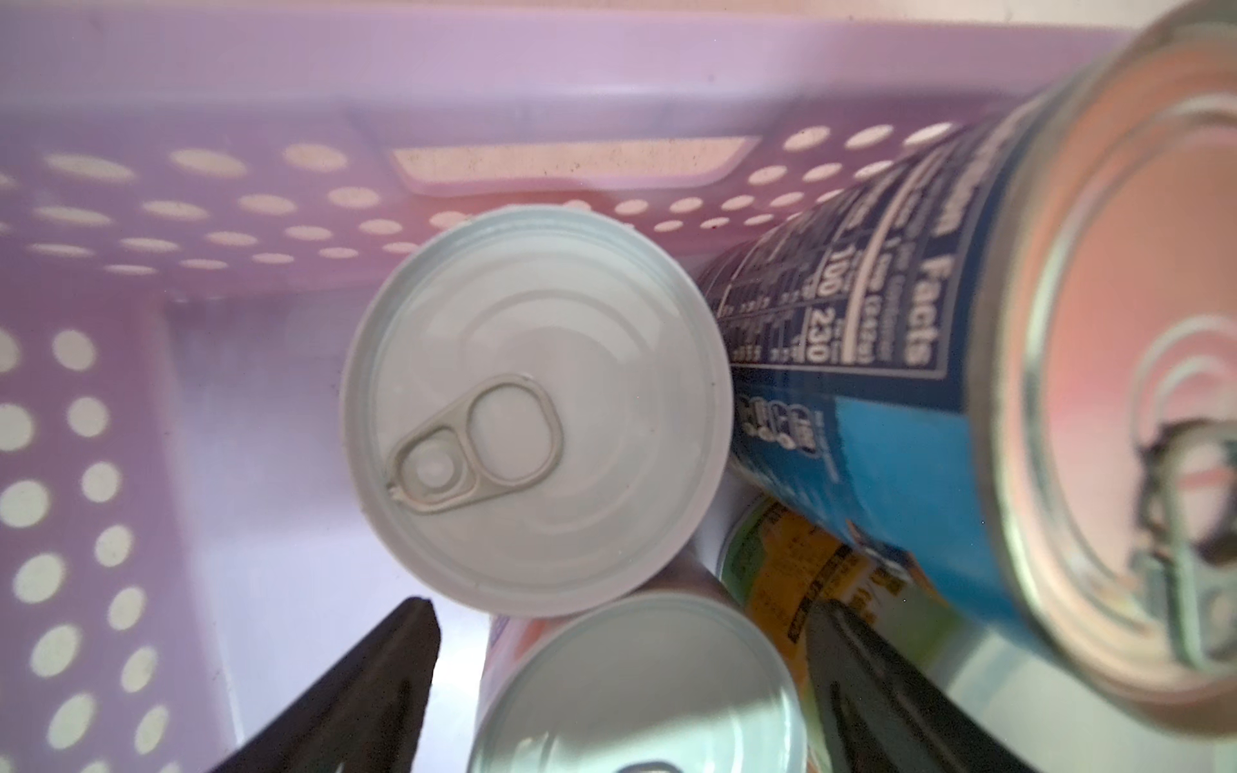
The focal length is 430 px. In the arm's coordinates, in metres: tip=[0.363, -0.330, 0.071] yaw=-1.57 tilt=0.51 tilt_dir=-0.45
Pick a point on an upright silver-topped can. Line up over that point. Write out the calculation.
Upright silver-topped can: pixel (634, 688)
Where the gripper would land: (620, 624)
Offset right in the image ≈ 0.002 m
Offset up in the image ≈ -0.011 m
Image right, in the arm's axes = (cos(yaw), sin(yaw)) = (cos(-1.57), sin(-1.57)) = (0.001, -1.000)
Image up, in the arm's axes = (-sin(yaw), cos(yaw)) = (1.000, 0.001)
Move = offset right × image right + offset up × image up = 0.002 × (0.001, -1.000) + (-0.011) × (1.000, 0.001) = (-0.011, -0.002) m
Goal = tip + move = (0.363, -0.330) + (-0.011, -0.002) = (0.352, -0.332) m
Distance to move = √((-0.011)² + (-0.002)²) = 0.011 m
Lined up before moving (within 0.02 m)? 0.011 < 0.02, so yes
